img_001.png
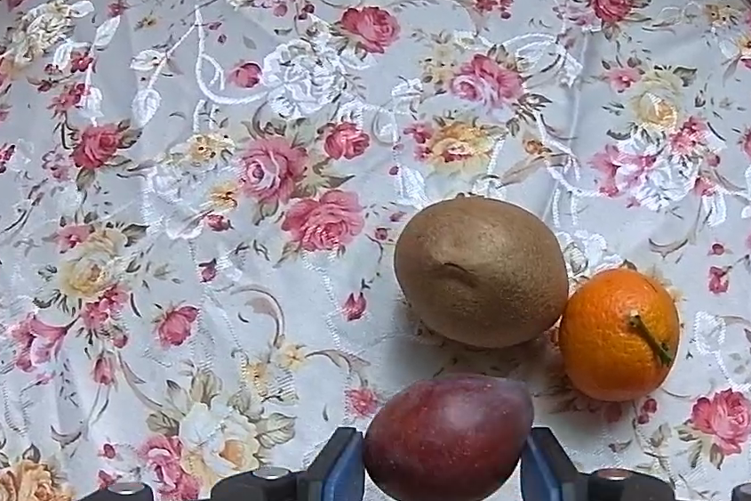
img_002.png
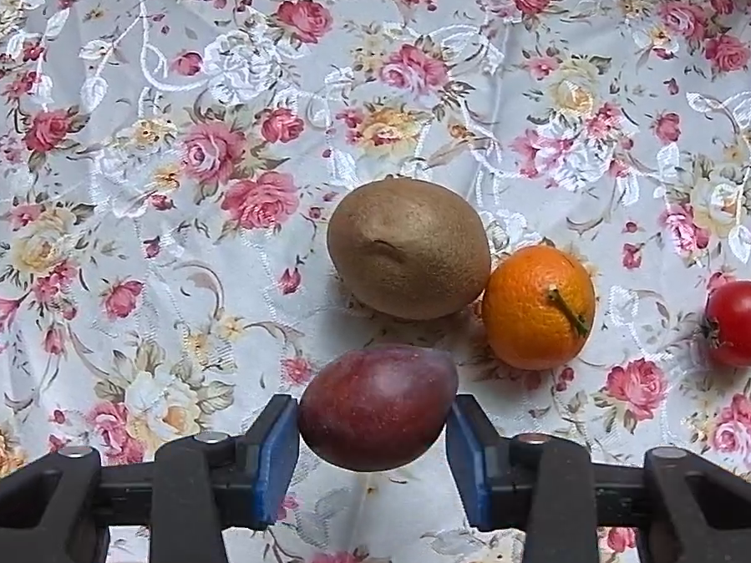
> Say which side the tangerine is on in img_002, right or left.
Right.
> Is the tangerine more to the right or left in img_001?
Right.
